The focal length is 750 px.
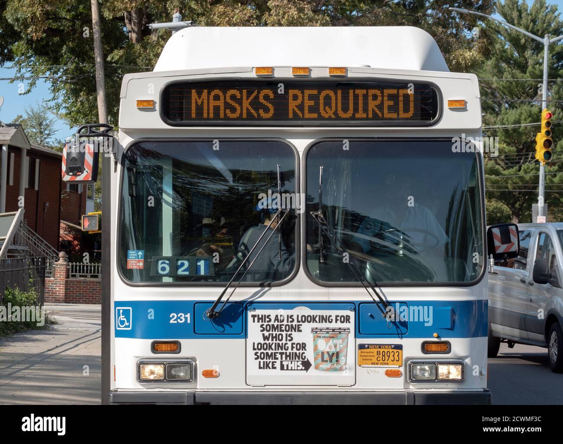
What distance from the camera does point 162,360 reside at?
16.9 feet

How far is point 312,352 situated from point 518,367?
7.36 metres

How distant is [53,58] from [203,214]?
84.4 feet

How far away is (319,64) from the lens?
5.97 meters

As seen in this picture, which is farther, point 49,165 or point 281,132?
point 49,165

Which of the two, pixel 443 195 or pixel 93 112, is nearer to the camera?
pixel 443 195

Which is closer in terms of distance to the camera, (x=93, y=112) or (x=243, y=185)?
(x=243, y=185)

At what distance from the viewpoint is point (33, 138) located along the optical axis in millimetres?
65375

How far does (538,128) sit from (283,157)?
47437mm

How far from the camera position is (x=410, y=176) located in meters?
5.31

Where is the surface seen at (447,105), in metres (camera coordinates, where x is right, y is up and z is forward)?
(1.18, 0.83, 5.30)

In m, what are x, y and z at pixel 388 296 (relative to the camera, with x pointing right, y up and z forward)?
(0.74, -0.52, 5.18)

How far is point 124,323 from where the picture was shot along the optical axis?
5.27 m

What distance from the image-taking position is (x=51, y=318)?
1580cm

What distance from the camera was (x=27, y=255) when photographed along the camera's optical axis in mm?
16500

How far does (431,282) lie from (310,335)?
0.93 metres

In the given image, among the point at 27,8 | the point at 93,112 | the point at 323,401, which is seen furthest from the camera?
the point at 93,112

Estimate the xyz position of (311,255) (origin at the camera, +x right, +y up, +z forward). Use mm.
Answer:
(211, -232, 5234)

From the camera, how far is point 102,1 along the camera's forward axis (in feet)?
82.6

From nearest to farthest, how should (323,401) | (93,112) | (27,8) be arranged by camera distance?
(323,401) → (27,8) → (93,112)

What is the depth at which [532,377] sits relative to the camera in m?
10.4

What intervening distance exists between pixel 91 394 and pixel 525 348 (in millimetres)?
8808

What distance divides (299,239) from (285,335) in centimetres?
67
